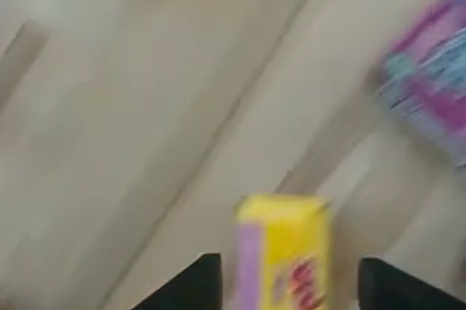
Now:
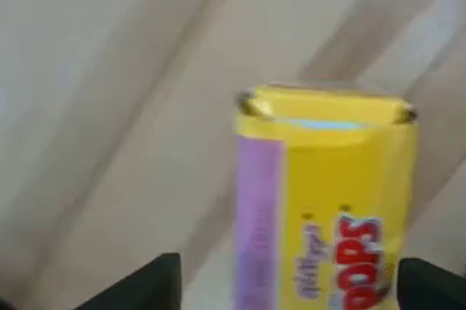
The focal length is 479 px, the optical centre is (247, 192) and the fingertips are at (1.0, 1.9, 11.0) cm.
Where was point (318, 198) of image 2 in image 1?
[282, 251]
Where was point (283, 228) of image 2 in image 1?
[264, 269]
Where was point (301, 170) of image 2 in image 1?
[273, 236]
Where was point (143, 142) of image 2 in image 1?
[165, 241]
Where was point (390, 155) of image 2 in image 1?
[316, 228]
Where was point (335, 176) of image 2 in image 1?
[290, 239]
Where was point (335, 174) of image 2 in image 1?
[290, 238]
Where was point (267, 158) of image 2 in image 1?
[255, 231]
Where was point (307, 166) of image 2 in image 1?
[276, 234]
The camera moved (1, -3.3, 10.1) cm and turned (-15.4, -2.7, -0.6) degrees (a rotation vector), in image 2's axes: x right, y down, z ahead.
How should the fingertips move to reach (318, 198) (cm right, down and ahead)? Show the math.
Same point in image 1: (282, 251)
Lens distortion: small
Corrected for the turn = (282, 251) rotated by (15.4, 2.7, 0.6) degrees = (305, 122)
Disparity in y = 122 - 198 = -76 px
Pixels from centre = 122 - 192 = -70 px
Depth = (focal length × move down - pixels from centre × move ahead) / disparity = (479 × (-3.3) - (-70) × 10.1) / (-76) = (-1580.7 - (-707)) / (-76) = -873.7 / (-76) = 11.5 cm
Right of the camera = (x - centre x) × depth / focal length = (318 - 247) × 11.5 / 479 = 1.7 cm
Down from the camera = (y - centre y) × depth / focal length = (198 - 192) × 11.5 / 479 = 0.1 cm
From the fingertips = (right, down, depth) - fingertips = (1.7, 0.1, 11.5) - (1.0, 1.9, 11.0) = (0.7, -1.8, 0.5) cm
Between the fingers? maybe
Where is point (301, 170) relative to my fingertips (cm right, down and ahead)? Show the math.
Same point in image 1: (273, 236)
Lens distortion: small
Corrected for the turn = (273, 236) rotated by (15.4, 2.7, 0.6) degrees = (296, 107)
Disparity in y = 107 - 170 = -63 px
Pixels from centre = 107 - 192 = -85 px
Depth = (focal length × move down - pixels from centre × move ahead) / disparity = (479 × (-3.3) - (-85) × 10.1) / (-63) = (-1580.7 - (-858.5)) / (-63) = -722.2 / (-63) = 11.5 cm
Right of the camera = (x - centre x) × depth / focal length = (301 - 247) × 11.5 / 479 = 1.3 cm
Down from the camera = (y - centre y) × depth / focal length = (170 - 192) × 11.5 / 479 = -0.5 cm
From the fingertips = (right, down, depth) - fingertips = (1.3, -0.5, 11.5) - (1.0, 1.9, 11.0) = (0.3, -2.4, 0.5) cm
Between the fingers? no
